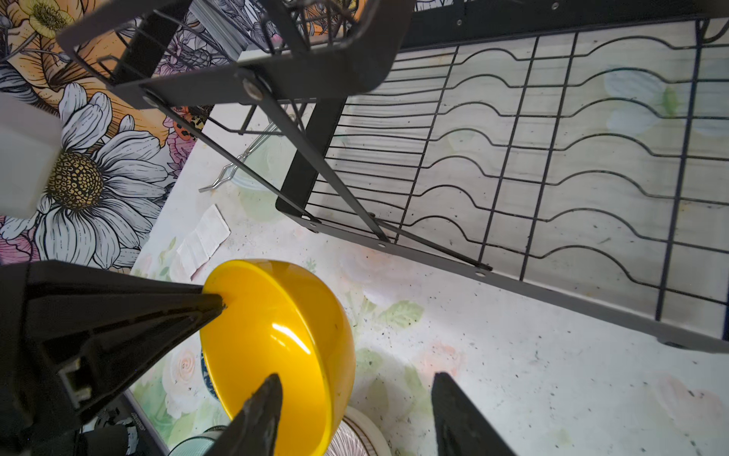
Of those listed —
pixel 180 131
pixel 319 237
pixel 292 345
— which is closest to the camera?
pixel 292 345

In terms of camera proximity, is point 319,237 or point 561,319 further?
point 319,237

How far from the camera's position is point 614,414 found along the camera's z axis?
20.1cm

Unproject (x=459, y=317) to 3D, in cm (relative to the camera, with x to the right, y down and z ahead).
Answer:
(10.6, 7.4, 26.6)

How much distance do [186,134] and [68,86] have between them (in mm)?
197

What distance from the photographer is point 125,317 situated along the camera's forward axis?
124 millimetres

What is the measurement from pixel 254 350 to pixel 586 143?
1.128 ft

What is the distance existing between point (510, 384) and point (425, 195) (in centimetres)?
20.0

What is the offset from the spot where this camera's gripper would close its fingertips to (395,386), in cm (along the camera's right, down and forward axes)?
(4.2, 9.4, 17.9)

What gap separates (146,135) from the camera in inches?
22.73

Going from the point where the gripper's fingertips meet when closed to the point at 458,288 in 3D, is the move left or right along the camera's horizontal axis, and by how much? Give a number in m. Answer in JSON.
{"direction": "right", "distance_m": 0.110}

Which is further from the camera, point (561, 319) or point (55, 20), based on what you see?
point (55, 20)

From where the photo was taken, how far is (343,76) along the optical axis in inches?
3.29

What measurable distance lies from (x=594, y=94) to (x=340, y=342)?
323mm

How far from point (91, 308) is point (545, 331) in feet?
1.050

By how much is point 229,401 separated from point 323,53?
0.624ft

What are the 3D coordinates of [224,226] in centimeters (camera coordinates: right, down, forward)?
(-24.5, -2.7, 46.9)

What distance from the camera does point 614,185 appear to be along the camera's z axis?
23.4 centimetres

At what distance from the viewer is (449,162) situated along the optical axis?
1.013 feet

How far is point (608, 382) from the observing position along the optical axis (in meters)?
0.208

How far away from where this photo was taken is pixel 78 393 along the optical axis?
0.118 metres

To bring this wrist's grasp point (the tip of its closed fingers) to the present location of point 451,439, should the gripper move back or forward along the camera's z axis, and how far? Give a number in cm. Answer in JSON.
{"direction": "back", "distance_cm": 1.9}

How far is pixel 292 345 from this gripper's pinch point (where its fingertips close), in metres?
0.095

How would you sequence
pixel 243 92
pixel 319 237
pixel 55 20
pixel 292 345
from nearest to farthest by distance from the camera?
pixel 243 92 < pixel 292 345 < pixel 319 237 < pixel 55 20

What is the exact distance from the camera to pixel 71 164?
0.499m

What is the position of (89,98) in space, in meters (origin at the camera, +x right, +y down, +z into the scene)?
(-0.521, -0.261, 0.495)

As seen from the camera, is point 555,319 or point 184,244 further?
point 184,244
